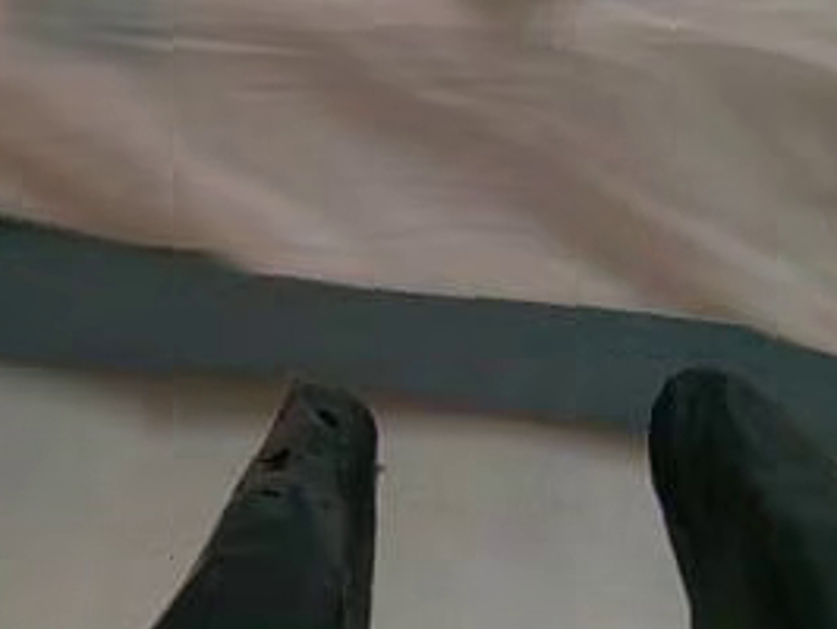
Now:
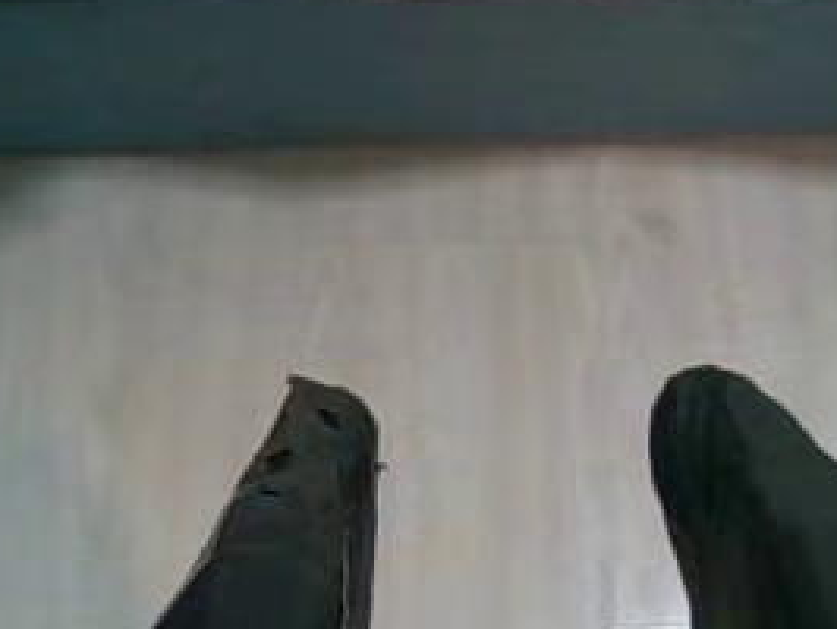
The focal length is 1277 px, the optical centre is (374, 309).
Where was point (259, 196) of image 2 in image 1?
[144, 425]
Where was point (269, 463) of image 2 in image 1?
on the gripper
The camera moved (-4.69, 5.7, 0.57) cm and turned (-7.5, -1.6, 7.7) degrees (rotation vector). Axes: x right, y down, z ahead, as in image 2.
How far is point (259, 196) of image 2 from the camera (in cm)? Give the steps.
In image 1: (144, 425)
Lens distortion: small
With the camera's turn undone = (144, 425) rotated by (7.5, 1.6, -7.7) degrees = (188, 285)
Shift in y = 285 - 196 = 89 px
Pixels from centre = 285 - 309 = -24 px
Depth = (focal length × move down - pixels from centre × move ahead) / shift = (1277 × 5.7 - (-24) × 0.57) / 89 = (7278.9 - (-13.68)) / 89 = 7292.58 / 89 = 81.9 cm
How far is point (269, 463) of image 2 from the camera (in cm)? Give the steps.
In image 1: it moves with the camera, so can't triangulate
Depth ≈ 9.2 cm
